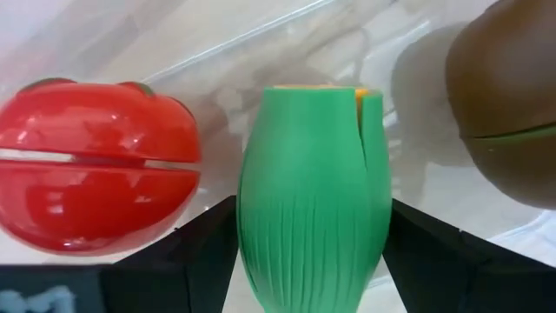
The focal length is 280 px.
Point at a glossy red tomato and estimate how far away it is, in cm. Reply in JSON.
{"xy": [91, 205], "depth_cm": 6.9}
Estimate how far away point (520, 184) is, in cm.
7.5
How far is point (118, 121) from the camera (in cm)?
7.1
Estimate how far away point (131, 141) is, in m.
0.071
